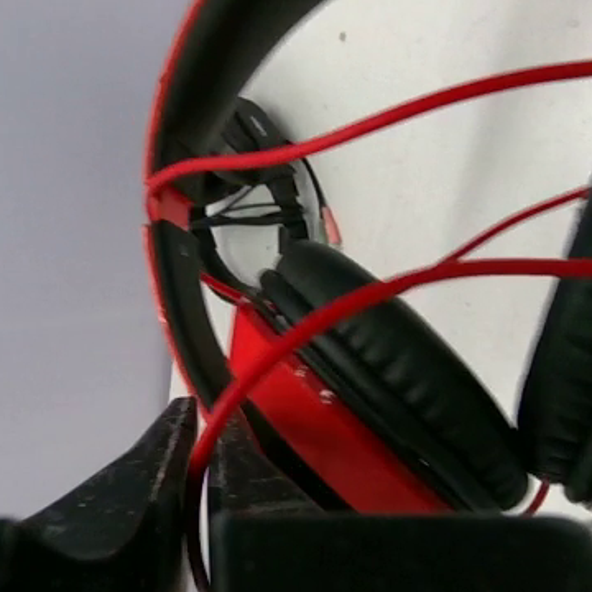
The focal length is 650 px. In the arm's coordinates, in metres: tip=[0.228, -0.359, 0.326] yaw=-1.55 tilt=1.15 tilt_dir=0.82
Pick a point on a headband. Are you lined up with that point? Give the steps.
Headband: pixel (189, 148)
Spot straight below the gripper: (269, 402)
Offset right in the picture ≈ -0.057 m
Offset up in the picture ≈ 0.065 m
Picture right, in the arm's axes = (cos(yaw), sin(yaw)) = (cos(-1.55), sin(-1.55)) = (0.021, -1.000)
Picture up, in the arm's axes = (-sin(yaw), cos(yaw)) = (1.000, 0.021)
Move = offset right * picture right + offset up * picture up = -0.057 * (0.021, -1.000) + 0.065 * (1.000, 0.021) = (0.064, 0.058) m
New position = tip + move = (0.228, -0.359) + (0.064, 0.058) = (0.292, -0.301) m
Distance to move = sqrt(0.064^2 + 0.058^2) = 0.086 m
Lined up (within 0.02 m)? 0.086 >= 0.02, so no
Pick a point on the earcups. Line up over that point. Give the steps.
Earcups: pixel (372, 385)
Spot straight below the gripper: (269, 402)
Offset right in the picture ≈ 0.026 m
Offset up in the picture ≈ 0.008 m
Picture right, in the arm's axes = (cos(yaw), sin(yaw)) = (cos(-1.55), sin(-1.55)) = (0.021, -1.000)
Picture up, in the arm's axes = (-sin(yaw), cos(yaw)) = (1.000, 0.021)
Move = offset right * picture right + offset up * picture up = 0.026 * (0.021, -1.000) + 0.008 * (1.000, 0.021) = (0.009, -0.026) m
New position = tip + move = (0.228, -0.359) + (0.009, -0.026) = (0.237, -0.385) m
Distance to move = sqrt(0.009^2 + (-0.026)^2) = 0.028 m
Already lined up (within 0.02 m)? 0.028 >= 0.02, so no
